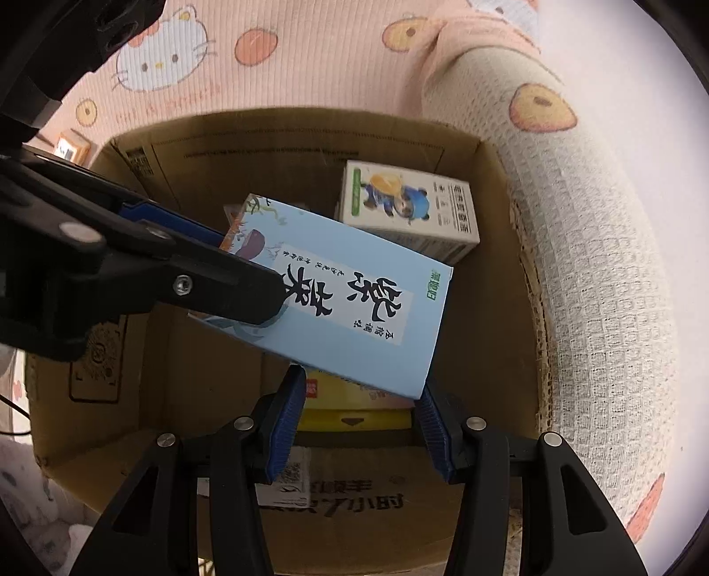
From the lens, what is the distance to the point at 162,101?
11.64 inches

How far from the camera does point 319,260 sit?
4.13 inches

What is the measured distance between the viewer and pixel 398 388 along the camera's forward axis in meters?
0.099

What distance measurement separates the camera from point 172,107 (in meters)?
0.314

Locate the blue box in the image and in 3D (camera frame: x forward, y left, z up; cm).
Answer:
(354, 306), at (10.4, 0.0, -0.4)

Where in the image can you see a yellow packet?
(354,403)

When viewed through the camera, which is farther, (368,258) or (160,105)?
(160,105)

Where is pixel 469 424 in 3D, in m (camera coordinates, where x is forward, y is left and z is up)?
(0.073, -0.035, -0.040)

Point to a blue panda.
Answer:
[411,208]

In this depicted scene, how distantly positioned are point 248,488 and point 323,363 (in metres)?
0.055

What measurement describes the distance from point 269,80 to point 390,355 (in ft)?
1.594

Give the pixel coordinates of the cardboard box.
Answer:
[501, 311]

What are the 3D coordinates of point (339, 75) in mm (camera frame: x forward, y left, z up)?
(347, 27, 372)

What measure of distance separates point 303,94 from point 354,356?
46.5 cm

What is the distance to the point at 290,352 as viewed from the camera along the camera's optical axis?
9.6 cm

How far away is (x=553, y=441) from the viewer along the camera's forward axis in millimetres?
57

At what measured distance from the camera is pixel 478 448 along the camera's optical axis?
6.2 centimetres

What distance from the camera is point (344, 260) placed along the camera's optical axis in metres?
0.107

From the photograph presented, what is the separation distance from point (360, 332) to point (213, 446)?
0.216 feet

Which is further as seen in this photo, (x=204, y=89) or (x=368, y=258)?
(x=204, y=89)

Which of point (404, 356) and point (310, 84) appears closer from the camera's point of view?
point (404, 356)
